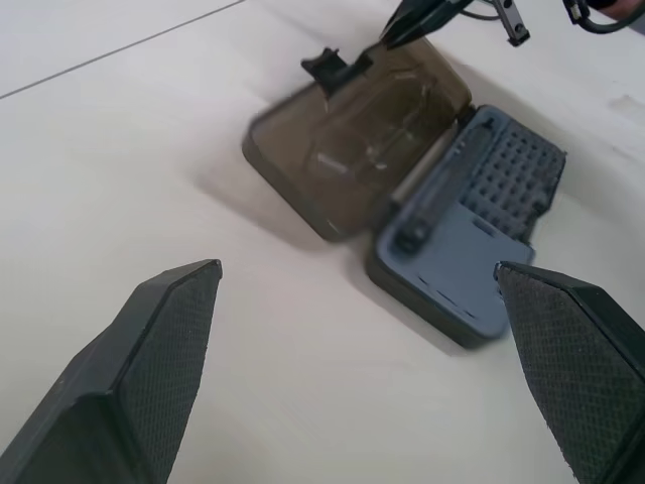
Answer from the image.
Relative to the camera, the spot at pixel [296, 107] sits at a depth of 0.255 meters.
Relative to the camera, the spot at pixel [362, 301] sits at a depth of 0.202 meters.
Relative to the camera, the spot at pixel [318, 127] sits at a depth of 0.252 meters.
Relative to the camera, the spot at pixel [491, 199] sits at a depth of 0.258 meters.
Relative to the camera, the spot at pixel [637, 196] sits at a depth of 0.341 meters.
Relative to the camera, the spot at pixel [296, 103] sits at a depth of 0.257 meters.
